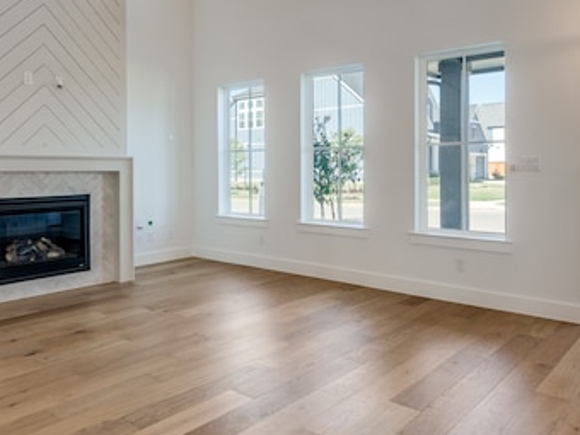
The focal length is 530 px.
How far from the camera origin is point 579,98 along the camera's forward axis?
3.86m

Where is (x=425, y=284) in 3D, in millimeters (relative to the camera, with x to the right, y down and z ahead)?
(1216, 584, 4753)

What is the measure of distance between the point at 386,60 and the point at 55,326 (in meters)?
3.59

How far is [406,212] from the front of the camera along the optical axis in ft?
15.9

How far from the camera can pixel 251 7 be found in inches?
235

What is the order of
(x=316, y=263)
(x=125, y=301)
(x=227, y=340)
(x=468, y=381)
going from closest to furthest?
(x=468, y=381), (x=227, y=340), (x=125, y=301), (x=316, y=263)

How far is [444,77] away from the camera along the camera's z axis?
463 centimetres

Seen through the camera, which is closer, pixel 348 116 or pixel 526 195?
pixel 526 195

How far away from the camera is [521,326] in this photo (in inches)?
154

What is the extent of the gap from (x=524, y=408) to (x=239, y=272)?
3693mm

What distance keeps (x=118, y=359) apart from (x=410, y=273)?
267 centimetres

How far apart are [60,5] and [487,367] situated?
473cm

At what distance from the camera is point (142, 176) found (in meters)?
6.25

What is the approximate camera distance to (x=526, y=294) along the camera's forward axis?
4205 mm

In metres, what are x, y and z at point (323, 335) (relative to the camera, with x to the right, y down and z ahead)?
(0.23, 0.81, 3.74)

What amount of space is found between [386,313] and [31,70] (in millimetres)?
3780

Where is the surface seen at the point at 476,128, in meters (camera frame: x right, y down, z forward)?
(1.62, -0.77, 4.50)

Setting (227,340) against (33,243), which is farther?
(33,243)

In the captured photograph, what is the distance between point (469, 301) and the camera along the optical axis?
14.7 feet

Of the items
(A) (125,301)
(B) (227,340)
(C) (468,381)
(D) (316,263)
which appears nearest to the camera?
(C) (468,381)

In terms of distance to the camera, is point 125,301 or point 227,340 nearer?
point 227,340

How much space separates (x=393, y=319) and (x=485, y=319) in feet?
2.31

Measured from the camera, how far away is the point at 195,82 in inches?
264
